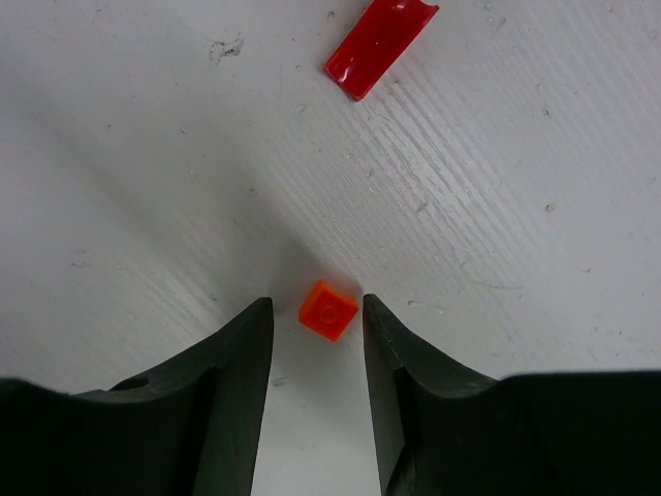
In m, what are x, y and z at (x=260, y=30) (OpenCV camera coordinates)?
(-0.023, -0.070, 0.128)

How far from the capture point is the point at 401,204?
0.148m

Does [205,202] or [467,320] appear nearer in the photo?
[205,202]

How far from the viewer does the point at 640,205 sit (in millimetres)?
158

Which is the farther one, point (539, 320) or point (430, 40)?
point (539, 320)

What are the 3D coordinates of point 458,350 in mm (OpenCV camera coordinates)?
(51, 41, 167)

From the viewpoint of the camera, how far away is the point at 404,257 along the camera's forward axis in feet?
0.504

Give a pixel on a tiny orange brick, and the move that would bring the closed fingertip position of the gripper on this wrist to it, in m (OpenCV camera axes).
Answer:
[329, 309], offset (0.004, 0.002, -0.002)

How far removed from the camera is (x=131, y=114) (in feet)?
0.428

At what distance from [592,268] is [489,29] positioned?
0.330ft

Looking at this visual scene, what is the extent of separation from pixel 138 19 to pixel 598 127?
0.528 feet

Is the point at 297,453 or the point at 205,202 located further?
the point at 297,453

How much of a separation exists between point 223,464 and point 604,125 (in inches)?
6.49

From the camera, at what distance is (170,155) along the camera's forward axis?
135mm

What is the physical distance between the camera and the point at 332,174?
0.142 m

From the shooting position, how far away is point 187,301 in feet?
0.489

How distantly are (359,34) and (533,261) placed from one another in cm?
10.6

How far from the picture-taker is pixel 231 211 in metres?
0.142
